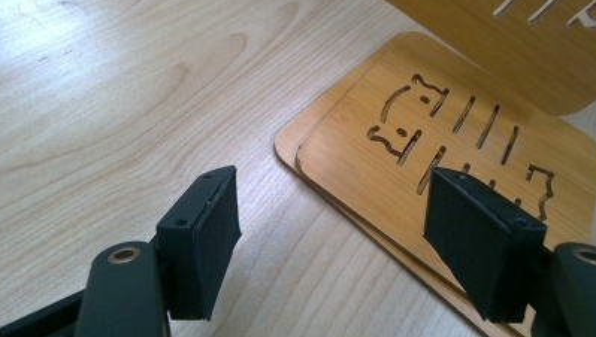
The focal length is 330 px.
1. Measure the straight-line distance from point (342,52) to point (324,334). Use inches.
6.2 in.
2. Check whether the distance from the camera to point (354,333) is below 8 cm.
No.
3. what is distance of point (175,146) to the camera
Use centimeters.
15.1 cm.
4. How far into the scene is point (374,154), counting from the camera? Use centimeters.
15.9 cm.
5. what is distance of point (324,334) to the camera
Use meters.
0.124 m.
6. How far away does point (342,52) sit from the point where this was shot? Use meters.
0.201 m.
